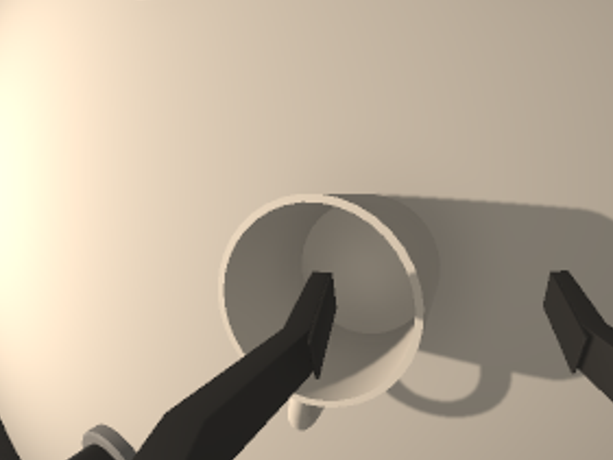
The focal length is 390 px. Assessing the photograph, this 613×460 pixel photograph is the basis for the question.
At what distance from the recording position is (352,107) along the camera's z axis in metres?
0.22

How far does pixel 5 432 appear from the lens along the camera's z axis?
50.2 cm

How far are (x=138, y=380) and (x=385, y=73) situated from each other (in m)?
0.31

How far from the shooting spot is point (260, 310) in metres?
0.18

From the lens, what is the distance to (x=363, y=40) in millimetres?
212

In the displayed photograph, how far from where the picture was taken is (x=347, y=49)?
21.6 cm

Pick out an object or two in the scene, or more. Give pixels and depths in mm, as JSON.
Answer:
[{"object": "mug", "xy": [361, 286], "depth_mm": 220}]

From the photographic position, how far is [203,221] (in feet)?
0.86

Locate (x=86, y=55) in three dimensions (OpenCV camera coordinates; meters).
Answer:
(-0.216, -0.158, 0.312)

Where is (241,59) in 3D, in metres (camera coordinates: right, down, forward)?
(-0.048, -0.111, 0.244)

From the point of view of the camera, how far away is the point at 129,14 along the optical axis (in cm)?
28.7

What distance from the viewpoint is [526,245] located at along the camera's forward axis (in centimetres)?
18.5

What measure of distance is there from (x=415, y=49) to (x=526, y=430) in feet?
0.79
